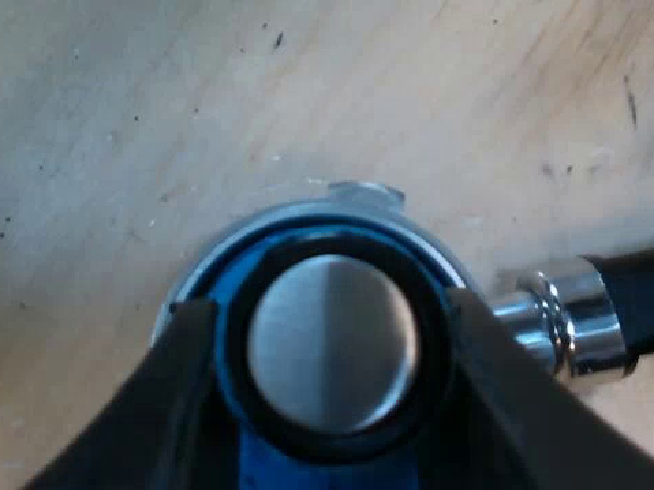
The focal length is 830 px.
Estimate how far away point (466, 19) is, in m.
0.18
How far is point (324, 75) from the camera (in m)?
0.17
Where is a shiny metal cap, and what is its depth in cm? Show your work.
Pixel: (333, 340)
Opposite edges: (303, 427), (364, 262)
Apparent size = sqrt((364 - 303)**2 + (427 - 262)**2) = 176 px
Actual size ~ 1.8 cm
Distance = focal length * actual size / apparent size = 830 * 1.8 / 176 = 8.5 cm
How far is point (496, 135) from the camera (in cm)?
17.6
